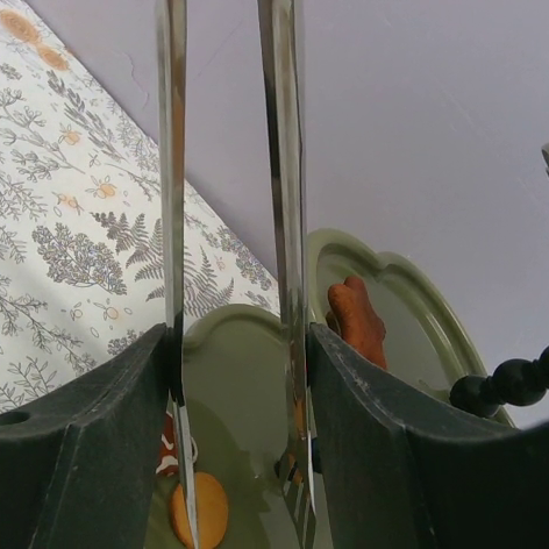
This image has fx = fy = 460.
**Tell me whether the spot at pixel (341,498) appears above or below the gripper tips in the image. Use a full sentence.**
The spot at pixel (341,498) appears below the gripper tips in the image.

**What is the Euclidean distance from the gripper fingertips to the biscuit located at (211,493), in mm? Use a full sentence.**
Measured at the fingertips, my distance to the biscuit located at (211,493) is 176 mm.

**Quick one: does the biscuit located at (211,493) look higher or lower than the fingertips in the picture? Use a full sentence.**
The biscuit located at (211,493) is lower in the picture.

